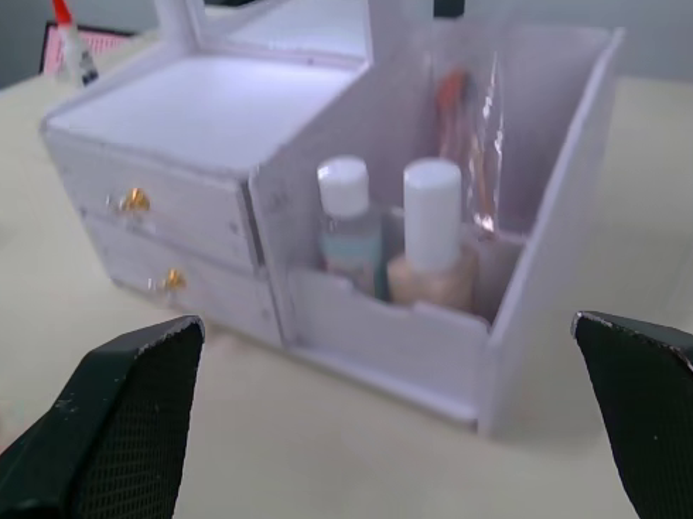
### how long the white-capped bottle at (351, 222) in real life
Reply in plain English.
End to end, the white-capped bottle at (351, 222) spans about 6.0 cm.

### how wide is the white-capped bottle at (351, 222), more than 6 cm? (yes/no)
no

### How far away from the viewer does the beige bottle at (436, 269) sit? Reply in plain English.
The estimated depth of the beige bottle at (436, 269) from the camera is 24.3 cm.

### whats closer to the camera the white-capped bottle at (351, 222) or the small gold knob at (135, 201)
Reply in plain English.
Looking at the white-capped bottle at (351, 222) and the small gold knob at (135, 201), what sits nearer the lens is the white-capped bottle.

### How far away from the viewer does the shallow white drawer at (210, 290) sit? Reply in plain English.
By my estimate, the shallow white drawer at (210, 290) is 31.1 cm from the camera.

